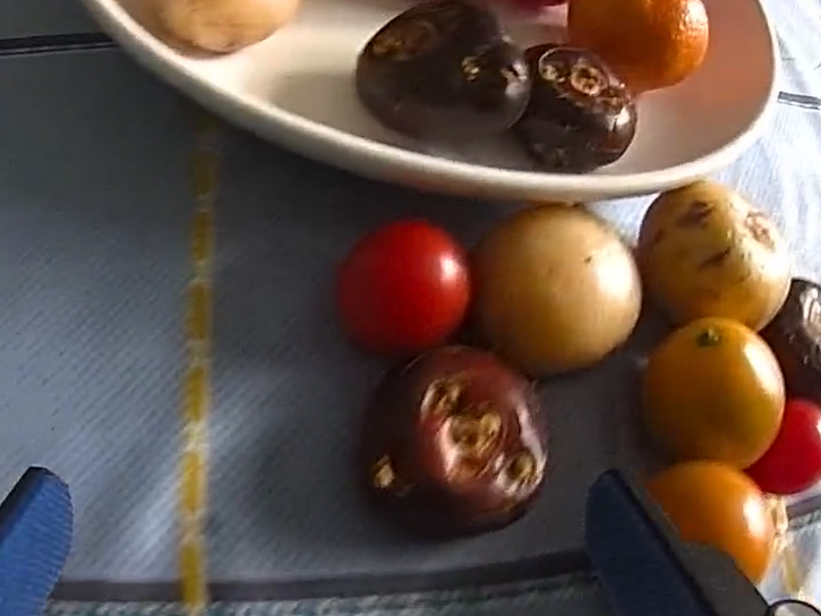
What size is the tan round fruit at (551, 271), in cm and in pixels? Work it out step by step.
Actual size ~ 3.8 cm
Opposite edges: (539, 207), (571, 369)
Size in the image = sqrt((571 - 539)**2 + (369 - 207)**2) = 165 px
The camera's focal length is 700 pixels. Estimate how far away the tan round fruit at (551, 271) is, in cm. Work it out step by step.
Depth = focal length * actual size / size in the image = 700 * 3.8 / 165 = 16.1 cm
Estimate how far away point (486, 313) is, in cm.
15.5
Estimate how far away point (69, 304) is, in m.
0.162
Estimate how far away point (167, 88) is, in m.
0.197
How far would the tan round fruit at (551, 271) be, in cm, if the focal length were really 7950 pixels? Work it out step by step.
Depth = focal length * actual size / size in the image = 7950 * 3.8 / 165 = 183.1 cm
